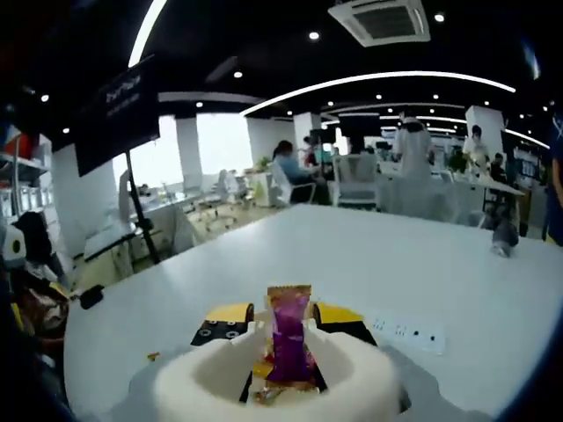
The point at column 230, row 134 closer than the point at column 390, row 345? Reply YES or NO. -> NO.
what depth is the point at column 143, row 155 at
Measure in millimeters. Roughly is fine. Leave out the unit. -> 3354
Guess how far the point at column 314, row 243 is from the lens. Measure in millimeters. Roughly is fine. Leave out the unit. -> 617
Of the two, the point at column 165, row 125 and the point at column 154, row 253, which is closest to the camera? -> point at column 154, row 253
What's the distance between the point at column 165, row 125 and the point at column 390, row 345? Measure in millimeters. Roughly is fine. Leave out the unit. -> 5314
